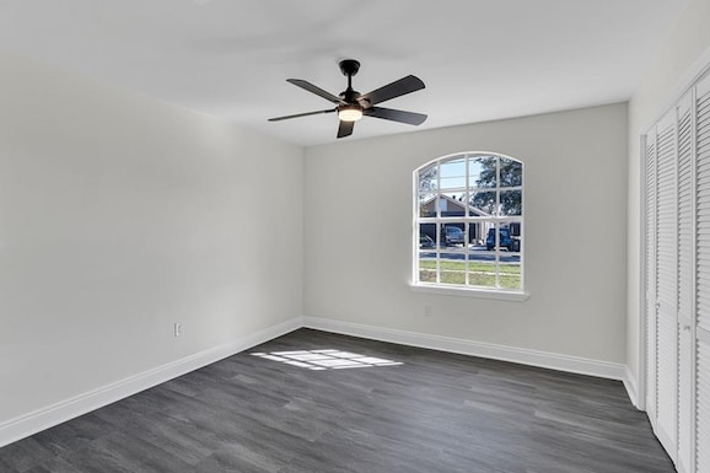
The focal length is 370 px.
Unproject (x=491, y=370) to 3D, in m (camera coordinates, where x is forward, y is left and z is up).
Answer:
(3.75, -1.36, -1.33)

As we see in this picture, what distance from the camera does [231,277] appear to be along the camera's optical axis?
163 inches

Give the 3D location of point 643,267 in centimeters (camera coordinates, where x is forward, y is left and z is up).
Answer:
(282, -214, -23)

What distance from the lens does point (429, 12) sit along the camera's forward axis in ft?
6.51

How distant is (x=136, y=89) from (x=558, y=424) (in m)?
4.22

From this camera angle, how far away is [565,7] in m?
1.96

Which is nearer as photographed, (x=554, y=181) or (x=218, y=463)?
(x=218, y=463)

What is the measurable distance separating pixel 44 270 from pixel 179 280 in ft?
3.65

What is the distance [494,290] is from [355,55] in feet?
9.40

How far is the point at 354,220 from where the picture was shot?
490cm

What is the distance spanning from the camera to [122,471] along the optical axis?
2.16m

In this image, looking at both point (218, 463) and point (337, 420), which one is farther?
point (337, 420)

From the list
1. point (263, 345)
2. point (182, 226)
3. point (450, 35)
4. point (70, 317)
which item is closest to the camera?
point (450, 35)

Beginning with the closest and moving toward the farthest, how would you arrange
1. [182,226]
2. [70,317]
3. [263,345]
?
[70,317], [182,226], [263,345]

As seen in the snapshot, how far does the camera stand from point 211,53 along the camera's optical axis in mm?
2406

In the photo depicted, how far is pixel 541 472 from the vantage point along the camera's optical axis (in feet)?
7.30

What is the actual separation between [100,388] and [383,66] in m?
3.32

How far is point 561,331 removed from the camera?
378cm

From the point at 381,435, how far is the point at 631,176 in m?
3.00

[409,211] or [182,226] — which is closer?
[182,226]

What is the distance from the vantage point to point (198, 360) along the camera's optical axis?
371 cm

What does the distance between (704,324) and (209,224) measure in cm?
381

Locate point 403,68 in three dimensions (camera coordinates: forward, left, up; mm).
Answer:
(2649, -348, 1216)
